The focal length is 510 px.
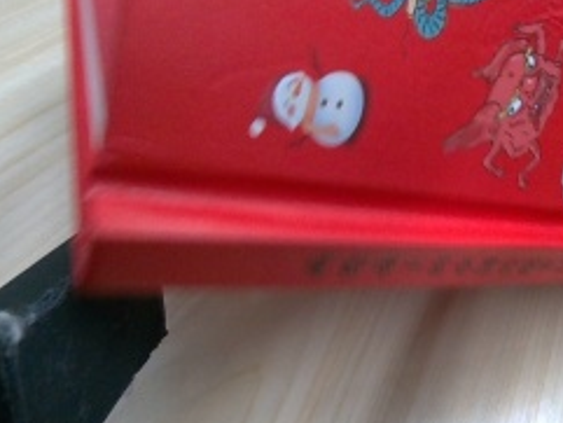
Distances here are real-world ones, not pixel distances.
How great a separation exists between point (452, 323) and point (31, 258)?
0.473ft

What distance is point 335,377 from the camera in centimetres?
16.1

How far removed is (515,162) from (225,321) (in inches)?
4.32

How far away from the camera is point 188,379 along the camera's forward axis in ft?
0.523

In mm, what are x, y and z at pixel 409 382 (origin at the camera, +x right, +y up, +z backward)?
(42, -55, -161)

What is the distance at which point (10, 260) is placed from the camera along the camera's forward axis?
0.181m

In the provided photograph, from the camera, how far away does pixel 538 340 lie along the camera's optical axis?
0.173 metres

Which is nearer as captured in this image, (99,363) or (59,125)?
(99,363)

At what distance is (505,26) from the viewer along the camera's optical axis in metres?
0.085

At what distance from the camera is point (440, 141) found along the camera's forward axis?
0.285 feet

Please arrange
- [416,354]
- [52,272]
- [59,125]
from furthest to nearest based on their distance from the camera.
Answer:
1. [59,125]
2. [416,354]
3. [52,272]

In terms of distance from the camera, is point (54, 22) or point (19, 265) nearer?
point (19, 265)

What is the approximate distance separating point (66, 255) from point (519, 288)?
167 millimetres

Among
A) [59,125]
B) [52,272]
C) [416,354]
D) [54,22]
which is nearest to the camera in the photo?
[52,272]

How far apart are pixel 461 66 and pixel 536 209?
0.124ft

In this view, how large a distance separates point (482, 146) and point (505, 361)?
0.107 meters

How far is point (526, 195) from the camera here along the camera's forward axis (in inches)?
3.88

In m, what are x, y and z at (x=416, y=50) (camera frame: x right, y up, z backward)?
(0.022, 0.026, -0.080)

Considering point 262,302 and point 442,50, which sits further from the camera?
point 262,302

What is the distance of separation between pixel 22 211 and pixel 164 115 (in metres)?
0.145

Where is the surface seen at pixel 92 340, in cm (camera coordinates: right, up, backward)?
(-2.3, -1.6, -6.9)

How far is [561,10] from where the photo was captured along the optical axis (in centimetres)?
8.8

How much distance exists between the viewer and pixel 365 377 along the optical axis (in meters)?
0.162
